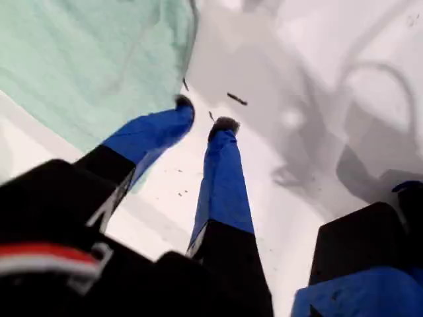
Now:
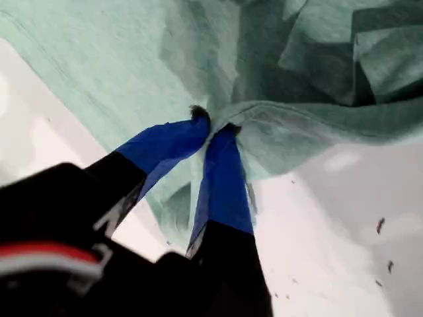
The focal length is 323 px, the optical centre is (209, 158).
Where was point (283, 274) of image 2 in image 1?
[170, 162]
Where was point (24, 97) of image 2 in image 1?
out of view
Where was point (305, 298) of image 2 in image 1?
[195, 180]
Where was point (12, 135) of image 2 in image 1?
out of view
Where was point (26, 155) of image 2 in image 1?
[12, 160]
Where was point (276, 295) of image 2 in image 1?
[180, 192]
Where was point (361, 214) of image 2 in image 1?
[166, 57]
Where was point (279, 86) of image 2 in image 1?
out of view
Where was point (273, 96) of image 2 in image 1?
out of view
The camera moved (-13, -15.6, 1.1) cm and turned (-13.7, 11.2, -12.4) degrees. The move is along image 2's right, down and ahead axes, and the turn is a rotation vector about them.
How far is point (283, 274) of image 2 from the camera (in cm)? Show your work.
In image 1: (170, 162)
Lens distortion: small
Corrected for the turn = (170, 162) rotated by (13.7, -11.2, 12.4) degrees = (110, 66)
Shift in y = 66 - 274 = -208 px
Pixels from centre = 66 - 158 = -92 px
Depth = (focal length * move down - pixels from centre * move ahead) / shift = (323 * (-15.6) - (-92) * 1.1) / (-208) = (-5038.8 - (-101.2)) / (-208) = -4937.6 / (-208) = 23.7 cm
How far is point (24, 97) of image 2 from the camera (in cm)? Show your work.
In image 1: out of view, so can't triangulate
Depth ~ 28.9 cm
